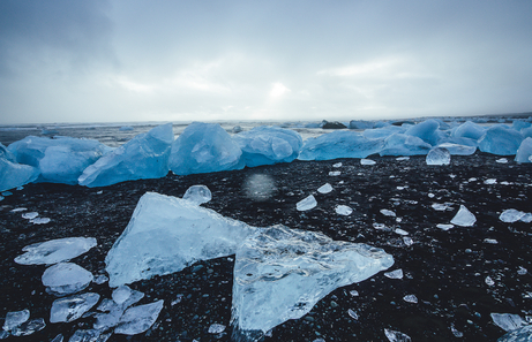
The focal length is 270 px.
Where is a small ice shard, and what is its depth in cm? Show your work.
Position in the image: (293, 275)
Edge pixels: (233, 297), (380, 249)
Apparent span = √((380 − 233)² + (297 − 249)²) = 155 px
Real span ≈ 60.0 cm
Depth = focal length × real span / apparent span = 270 × 60.0 / 155 = 104.5 cm
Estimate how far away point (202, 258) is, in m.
1.260
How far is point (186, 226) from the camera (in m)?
1.323
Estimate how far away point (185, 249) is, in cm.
126.5
